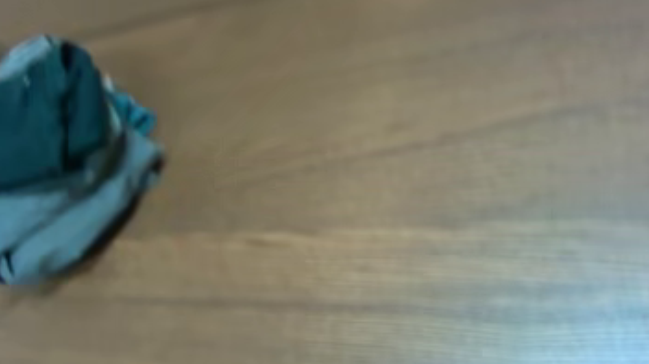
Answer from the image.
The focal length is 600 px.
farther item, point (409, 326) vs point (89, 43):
point (89, 43)
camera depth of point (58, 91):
66.1 cm
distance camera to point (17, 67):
72.8 cm
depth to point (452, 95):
61.1 cm
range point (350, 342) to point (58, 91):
42.6 cm
